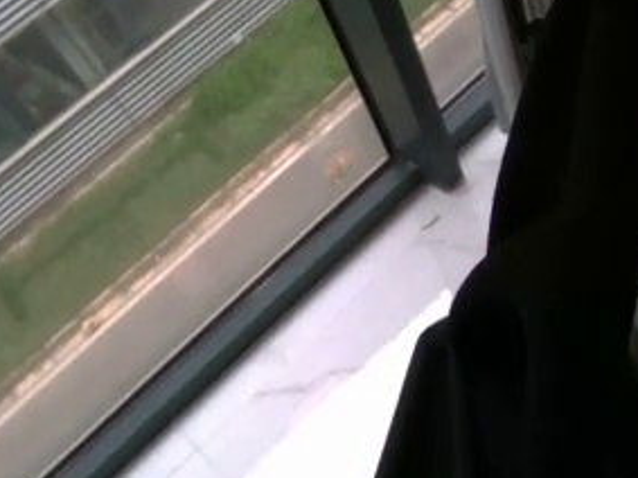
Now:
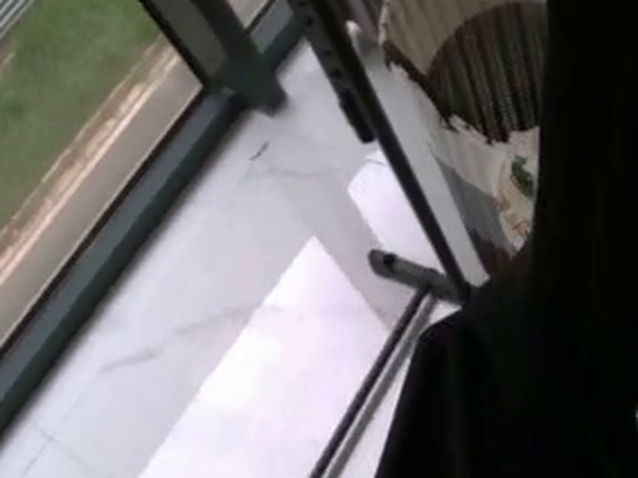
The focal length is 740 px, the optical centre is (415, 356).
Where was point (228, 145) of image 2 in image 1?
[401, 213]
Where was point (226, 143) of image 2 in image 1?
[400, 211]
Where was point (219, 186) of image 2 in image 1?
[382, 247]
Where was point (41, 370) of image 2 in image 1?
[198, 384]
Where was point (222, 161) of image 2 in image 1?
[388, 225]
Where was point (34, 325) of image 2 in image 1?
[200, 343]
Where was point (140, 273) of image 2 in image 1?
[299, 313]
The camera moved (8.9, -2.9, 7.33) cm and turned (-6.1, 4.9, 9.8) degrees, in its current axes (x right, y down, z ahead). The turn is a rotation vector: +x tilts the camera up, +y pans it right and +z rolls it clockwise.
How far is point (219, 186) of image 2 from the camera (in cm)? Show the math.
Match in image 1: (382, 247)
Lens distortion: small
Without the rotation = (382, 247) rotated by (6.1, -4.9, -9.8) degrees = (291, 177)
Parallax in x = 291 - 219 = 72 px
Pixels from centre = 291 - 415 = -124 px
Depth = (focal length · move right - pixels from centre · move ahead) / parallax = (740 · 8.9 - (-124) · 7.33) / 72 = (6586 - (-908.92)) / 72 = 7494.92 / 72 = 104.1 cm
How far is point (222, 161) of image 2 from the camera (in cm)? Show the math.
Match in image 1: (388, 225)
Lens distortion: small
Without the rotation = (388, 225) rotated by (6.1, -4.9, -9.8) degrees = (293, 153)
Parallax in x = 293 - 222 = 71 px
Pixels from centre = 293 - 415 = -122 px
Depth = (focal length · move right - pixels from centre · move ahead) / parallax = (740 · 8.9 - (-122) · 7.33) / 71 = (6586 - (-894.26)) / 71 = 7480.26 / 71 = 105.4 cm
